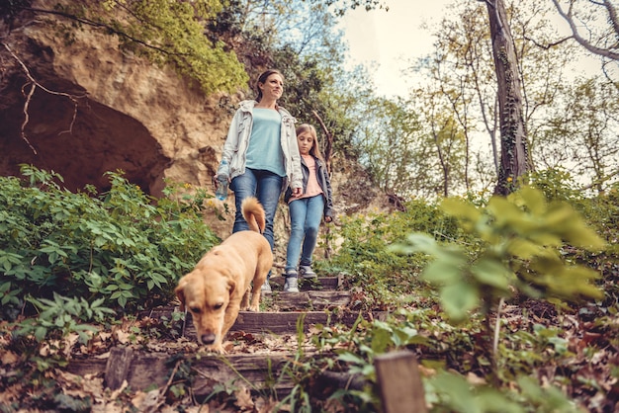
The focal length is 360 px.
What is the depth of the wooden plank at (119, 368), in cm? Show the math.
Edges: (125, 347), (112, 390)
True span ≈ 28.2 cm
Span in the image = √((125 − 112)² + (390 − 347)²) = 45 px
Depth = focal length × true span ÷ span in the image = 360 × 28.2 ÷ 45 = 225.6 cm
